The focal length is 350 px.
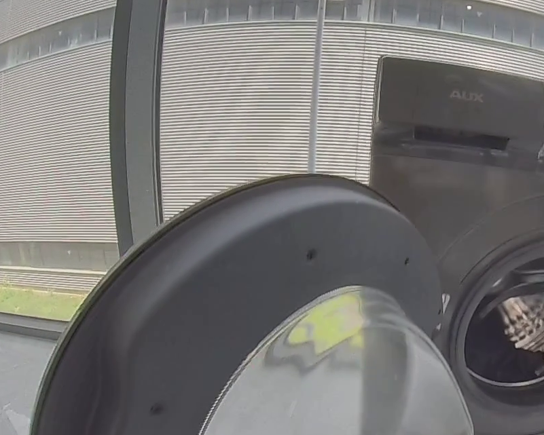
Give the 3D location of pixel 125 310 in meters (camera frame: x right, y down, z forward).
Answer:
(-0.070, 0.041, 0.166)

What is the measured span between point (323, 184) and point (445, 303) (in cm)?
30.4

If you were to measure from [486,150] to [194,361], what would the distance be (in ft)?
1.274

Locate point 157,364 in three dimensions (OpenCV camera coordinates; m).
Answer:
(-0.059, 0.069, 0.168)

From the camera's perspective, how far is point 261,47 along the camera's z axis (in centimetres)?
109.9

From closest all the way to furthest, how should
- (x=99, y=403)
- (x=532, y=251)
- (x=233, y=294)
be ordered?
1. (x=99, y=403)
2. (x=233, y=294)
3. (x=532, y=251)

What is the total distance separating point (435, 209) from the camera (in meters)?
0.407

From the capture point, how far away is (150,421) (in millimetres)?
166

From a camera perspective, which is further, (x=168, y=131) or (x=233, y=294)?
(x=168, y=131)

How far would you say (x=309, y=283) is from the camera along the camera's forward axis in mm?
230

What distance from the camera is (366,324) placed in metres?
0.268

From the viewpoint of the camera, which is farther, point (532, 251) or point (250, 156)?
point (250, 156)

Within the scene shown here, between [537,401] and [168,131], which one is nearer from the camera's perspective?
[537,401]

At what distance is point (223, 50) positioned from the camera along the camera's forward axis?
1.132 metres

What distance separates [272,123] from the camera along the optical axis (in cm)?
112.2

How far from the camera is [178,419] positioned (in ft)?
0.577

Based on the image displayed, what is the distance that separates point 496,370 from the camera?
0.453 meters

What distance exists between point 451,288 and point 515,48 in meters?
0.920

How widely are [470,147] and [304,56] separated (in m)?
0.811

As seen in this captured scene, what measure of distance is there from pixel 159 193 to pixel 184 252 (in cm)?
112.3

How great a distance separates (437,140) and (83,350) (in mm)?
398

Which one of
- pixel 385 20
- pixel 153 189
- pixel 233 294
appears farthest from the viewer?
pixel 153 189

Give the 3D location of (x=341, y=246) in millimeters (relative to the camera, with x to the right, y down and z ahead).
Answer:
(48, 20, 245)
